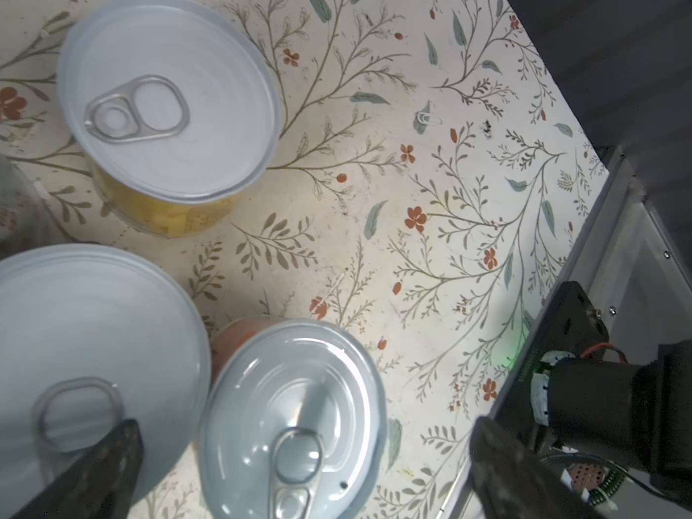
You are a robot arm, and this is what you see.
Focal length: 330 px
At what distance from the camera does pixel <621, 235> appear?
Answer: 15.7 in
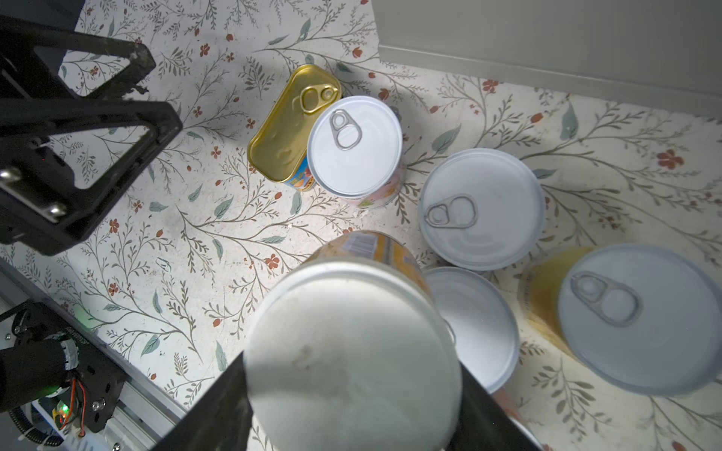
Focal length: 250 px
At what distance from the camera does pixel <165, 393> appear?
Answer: 11.4 in
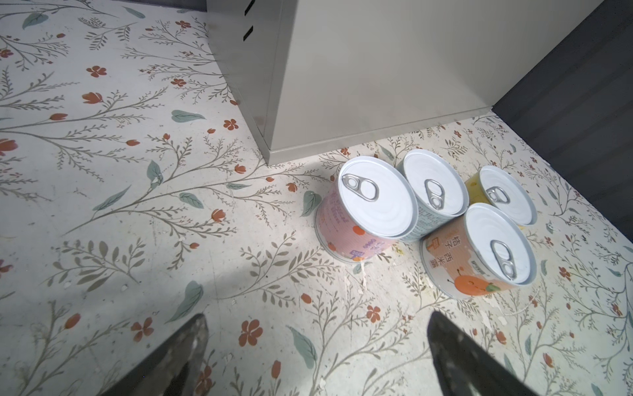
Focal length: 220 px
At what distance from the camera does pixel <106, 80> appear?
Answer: 9.1 in
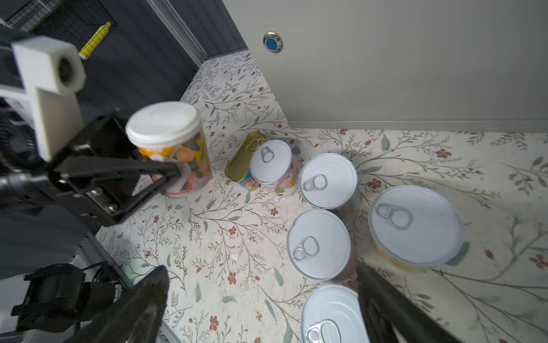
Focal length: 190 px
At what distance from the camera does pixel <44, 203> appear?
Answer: 7.6 in
